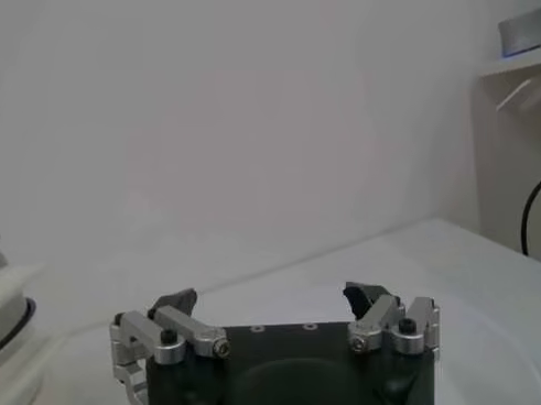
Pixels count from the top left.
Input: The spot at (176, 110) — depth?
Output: About 558 millimeters from the camera.
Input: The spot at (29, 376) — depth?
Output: About 248 millimeters from the camera.
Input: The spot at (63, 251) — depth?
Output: About 585 millimeters from the camera.
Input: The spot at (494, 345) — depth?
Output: About 300 millimeters from the camera.
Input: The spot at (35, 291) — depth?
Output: About 597 millimeters from the camera.
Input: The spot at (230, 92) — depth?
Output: About 563 millimeters from the camera.
